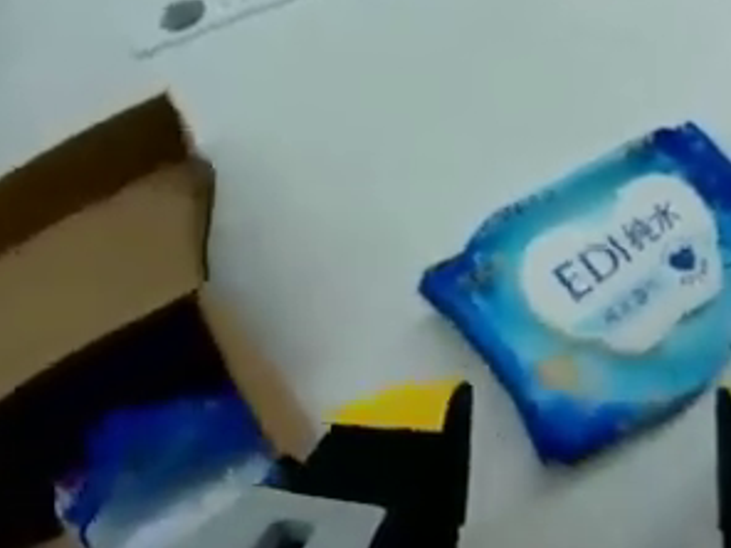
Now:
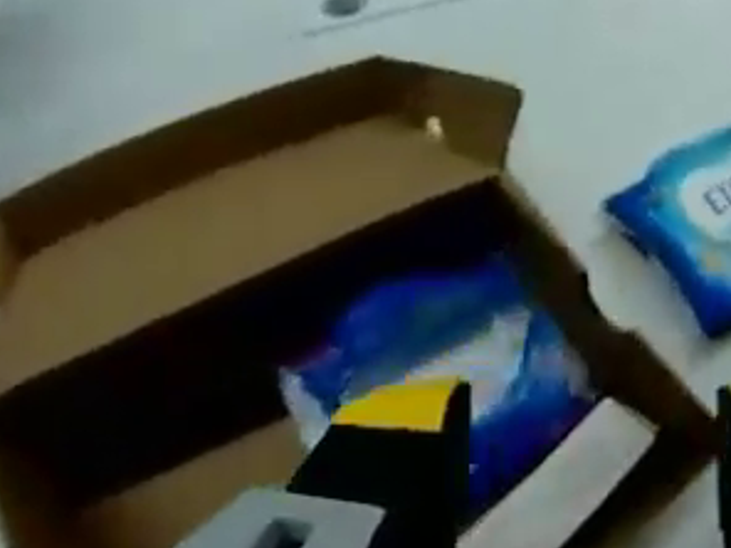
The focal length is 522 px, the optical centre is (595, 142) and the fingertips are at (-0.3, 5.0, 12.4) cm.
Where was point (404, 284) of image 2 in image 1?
[143, 411]
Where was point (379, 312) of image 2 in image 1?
[122, 440]
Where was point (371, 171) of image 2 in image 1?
[118, 263]
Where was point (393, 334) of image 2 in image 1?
[137, 465]
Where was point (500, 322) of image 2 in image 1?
[236, 466]
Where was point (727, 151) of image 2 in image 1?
[608, 195]
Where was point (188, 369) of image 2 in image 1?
out of view
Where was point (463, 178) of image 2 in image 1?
[168, 293]
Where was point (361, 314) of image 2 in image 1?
[107, 441]
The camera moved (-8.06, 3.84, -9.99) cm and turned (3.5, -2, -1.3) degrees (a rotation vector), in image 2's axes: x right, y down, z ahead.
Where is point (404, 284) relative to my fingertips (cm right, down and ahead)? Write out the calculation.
In image 1: (143, 411)
Lens distortion: too large to triangulate
Estimated depth ~ 21.4 cm
Right of the camera ~ -8.4 cm
Down from the camera ~ 6.3 cm
From the fingertips = (right, down, depth) - fingertips = (-8.4, 6.3, 21.4) - (-0.3, 5.0, 12.4) = (-8.1, 1.3, 9.0) cm
Would closing now pinch that exact spot? no
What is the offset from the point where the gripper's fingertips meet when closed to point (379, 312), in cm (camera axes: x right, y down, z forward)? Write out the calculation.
In image 1: (122, 440)
Lens distortion: too large to triangulate
Estimated depth ~ 20.3 cm
Right of the camera ~ -9.3 cm
Down from the camera ~ 7.3 cm
From the fingertips = (right, down, depth) - fingertips = (-9.3, 7.3, 20.3) - (-0.3, 5.0, 12.4) = (-9.0, 2.3, 7.9) cm
Would closing now pinch that exact spot? no
